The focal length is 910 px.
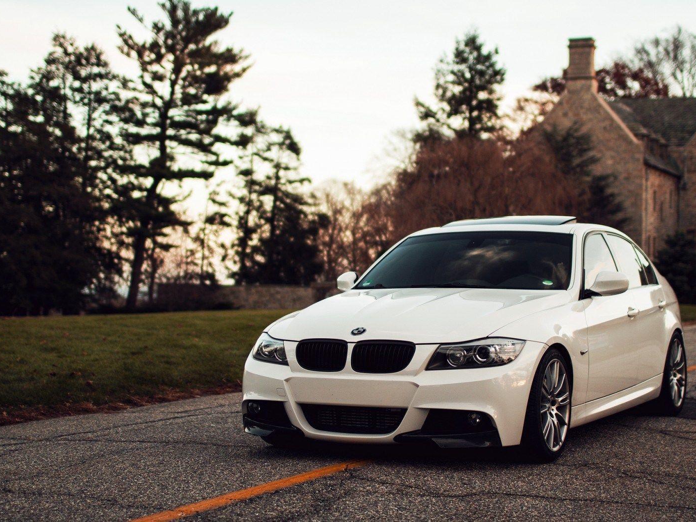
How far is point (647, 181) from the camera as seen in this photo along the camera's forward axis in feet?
188

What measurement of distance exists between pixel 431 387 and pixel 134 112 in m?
44.7

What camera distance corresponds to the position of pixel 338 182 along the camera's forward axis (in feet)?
235

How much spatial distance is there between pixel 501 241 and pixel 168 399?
4374mm

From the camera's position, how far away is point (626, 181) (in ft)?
187

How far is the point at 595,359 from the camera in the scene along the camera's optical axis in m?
6.75

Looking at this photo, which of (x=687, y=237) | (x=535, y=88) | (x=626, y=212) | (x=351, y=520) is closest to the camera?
(x=351, y=520)

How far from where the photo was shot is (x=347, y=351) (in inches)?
228

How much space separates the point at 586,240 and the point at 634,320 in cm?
78

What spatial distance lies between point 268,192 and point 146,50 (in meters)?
17.4

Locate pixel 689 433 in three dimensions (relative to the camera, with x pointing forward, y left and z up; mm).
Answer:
(7350, -2752, -1393)

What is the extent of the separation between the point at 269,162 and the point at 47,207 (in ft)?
60.9

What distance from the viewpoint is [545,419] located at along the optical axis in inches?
236

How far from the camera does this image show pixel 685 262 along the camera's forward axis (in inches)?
1859

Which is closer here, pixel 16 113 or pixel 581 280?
pixel 581 280

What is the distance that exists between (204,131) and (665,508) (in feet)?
151

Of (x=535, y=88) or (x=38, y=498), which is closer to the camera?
(x=38, y=498)

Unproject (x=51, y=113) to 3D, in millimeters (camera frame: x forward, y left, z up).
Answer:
(49741, 16141, 8023)

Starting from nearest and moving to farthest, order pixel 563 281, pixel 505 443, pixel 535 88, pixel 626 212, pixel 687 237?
pixel 505 443 → pixel 563 281 → pixel 687 237 → pixel 626 212 → pixel 535 88

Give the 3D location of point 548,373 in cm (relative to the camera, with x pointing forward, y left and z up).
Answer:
(607, -134, -75)

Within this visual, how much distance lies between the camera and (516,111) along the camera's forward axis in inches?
2690

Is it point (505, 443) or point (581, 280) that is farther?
point (581, 280)

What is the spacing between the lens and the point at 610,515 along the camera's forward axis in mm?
4734
